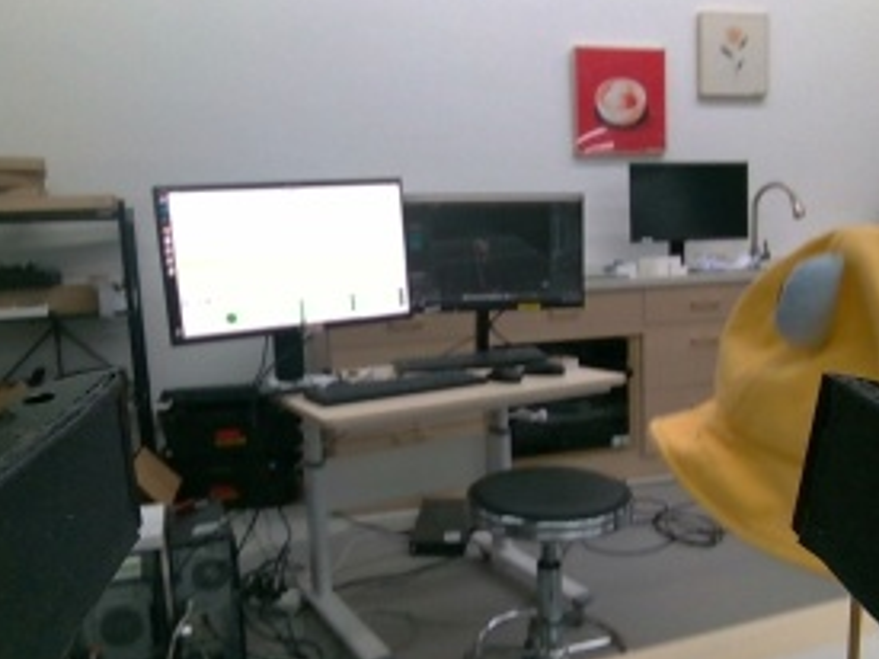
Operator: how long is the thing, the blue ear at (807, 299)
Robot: I'd say 4.0 cm.
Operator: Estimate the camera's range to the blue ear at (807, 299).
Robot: Looks like 31.2 cm.
